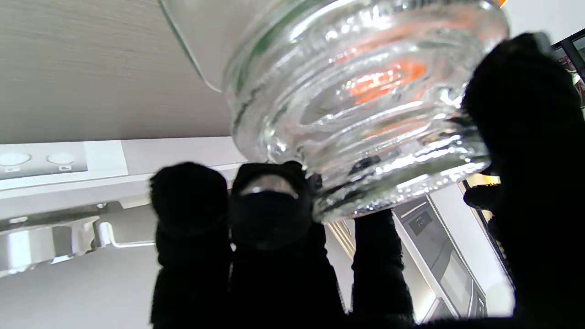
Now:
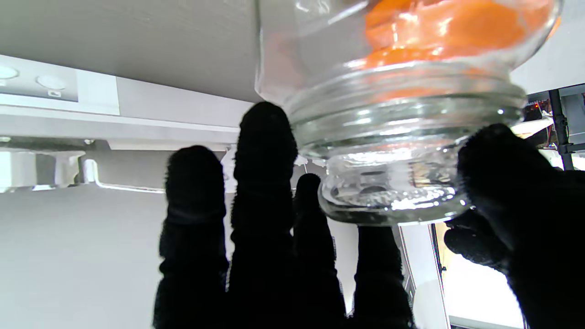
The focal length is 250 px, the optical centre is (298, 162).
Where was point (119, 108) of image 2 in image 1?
[127, 168]
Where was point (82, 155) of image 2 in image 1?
[96, 220]
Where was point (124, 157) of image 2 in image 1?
[137, 214]
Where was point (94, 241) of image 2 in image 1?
[117, 304]
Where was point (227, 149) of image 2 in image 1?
hidden
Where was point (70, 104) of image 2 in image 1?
[80, 175]
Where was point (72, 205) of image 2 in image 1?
[92, 271]
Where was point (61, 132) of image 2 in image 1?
[74, 202]
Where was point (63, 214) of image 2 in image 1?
[83, 282]
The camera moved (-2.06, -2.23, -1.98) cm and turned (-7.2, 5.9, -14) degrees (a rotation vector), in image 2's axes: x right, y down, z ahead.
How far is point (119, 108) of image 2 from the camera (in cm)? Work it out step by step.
Match in image 1: (127, 168)
Lens distortion: small
Corrected for the turn = (127, 168) rotated by (7.2, -5.9, 14) degrees = (91, 87)
Disparity in x = 91 - 119 = -28 px
Pixels from centre = 91 - 298 = -207 px
Depth = (focal length * move right - pixels from centre * move ahead) / disparity = (250 * (-2.06) - (-207) * (-1.98)) / (-28) = (-515 - 409.86) / (-28) = -924.86 / (-28) = 33.0 cm
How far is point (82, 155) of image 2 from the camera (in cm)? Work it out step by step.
Match in image 1: (96, 220)
Lens distortion: small
Corrected for the turn = (96, 220) rotated by (7.2, -5.9, 14) degrees = (47, 134)
Disparity in x = 47 - 82 = -35 px
Pixels from centre = 47 - 298 = -251 px
Depth = (focal length * move right - pixels from centre * move ahead) / disparity = (250 * (-2.06) - (-251) * (-1.98)) / (-35) = (-515 - 496.98) / (-35) = -1011.98 / (-35) = 28.9 cm
